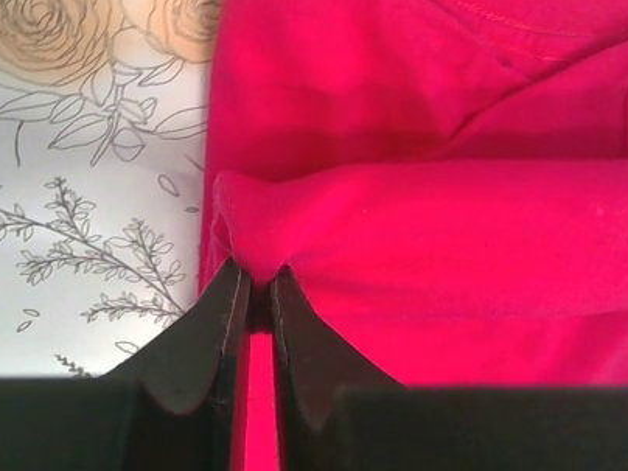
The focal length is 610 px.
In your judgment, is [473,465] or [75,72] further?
[75,72]

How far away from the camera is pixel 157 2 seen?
0.510 feet

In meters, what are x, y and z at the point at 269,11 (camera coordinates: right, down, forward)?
(-0.012, -0.058, 0.155)

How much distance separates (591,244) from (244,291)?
108mm

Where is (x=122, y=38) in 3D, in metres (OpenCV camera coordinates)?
(-0.051, -0.053, 0.156)

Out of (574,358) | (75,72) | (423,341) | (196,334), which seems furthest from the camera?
(574,358)

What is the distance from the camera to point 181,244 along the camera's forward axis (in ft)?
0.627

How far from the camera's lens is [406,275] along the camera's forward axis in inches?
6.74

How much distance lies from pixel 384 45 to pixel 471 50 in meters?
0.028

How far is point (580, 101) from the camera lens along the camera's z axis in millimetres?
194

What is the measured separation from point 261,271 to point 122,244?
2.57 inches

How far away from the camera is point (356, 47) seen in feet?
0.529

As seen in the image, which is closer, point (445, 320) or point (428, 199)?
point (428, 199)

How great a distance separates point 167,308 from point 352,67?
0.322 ft

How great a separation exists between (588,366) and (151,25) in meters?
0.183

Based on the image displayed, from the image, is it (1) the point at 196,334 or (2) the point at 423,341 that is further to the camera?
(2) the point at 423,341

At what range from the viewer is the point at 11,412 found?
0.032 metres

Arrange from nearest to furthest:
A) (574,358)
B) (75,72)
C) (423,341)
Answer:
(75,72) → (423,341) → (574,358)

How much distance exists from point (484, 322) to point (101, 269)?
0.122 m

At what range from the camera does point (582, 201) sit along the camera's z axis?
0.178m

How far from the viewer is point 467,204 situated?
167mm

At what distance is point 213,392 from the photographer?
8.2cm

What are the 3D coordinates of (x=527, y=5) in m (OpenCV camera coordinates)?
(0.063, -0.068, 0.181)
